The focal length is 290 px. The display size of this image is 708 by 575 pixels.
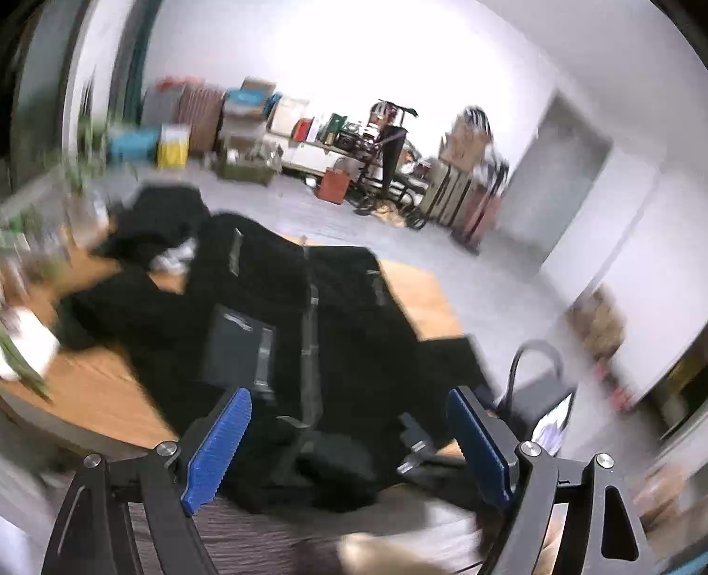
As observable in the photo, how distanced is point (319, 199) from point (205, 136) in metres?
1.258

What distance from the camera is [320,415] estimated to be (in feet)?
1.450

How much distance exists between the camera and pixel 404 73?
2.191 meters

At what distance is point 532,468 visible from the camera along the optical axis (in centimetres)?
5.9

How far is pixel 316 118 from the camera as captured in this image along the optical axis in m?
2.333

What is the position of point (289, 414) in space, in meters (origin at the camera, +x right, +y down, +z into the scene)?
(-0.103, 0.201, 0.423)

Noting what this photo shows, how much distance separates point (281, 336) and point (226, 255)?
0.249m

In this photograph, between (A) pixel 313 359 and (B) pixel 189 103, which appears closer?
(A) pixel 313 359

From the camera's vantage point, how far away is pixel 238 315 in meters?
0.550

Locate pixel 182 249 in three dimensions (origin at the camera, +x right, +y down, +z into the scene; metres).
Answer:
(-0.402, -0.096, 0.592)

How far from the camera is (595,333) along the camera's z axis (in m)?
2.348

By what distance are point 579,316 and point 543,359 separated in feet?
4.902

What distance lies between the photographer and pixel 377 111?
204.3 centimetres

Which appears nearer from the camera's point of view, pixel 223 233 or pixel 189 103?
pixel 223 233

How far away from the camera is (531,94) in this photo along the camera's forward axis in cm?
233.4

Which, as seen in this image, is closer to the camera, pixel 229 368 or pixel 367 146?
pixel 229 368

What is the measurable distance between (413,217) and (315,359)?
2.278 m
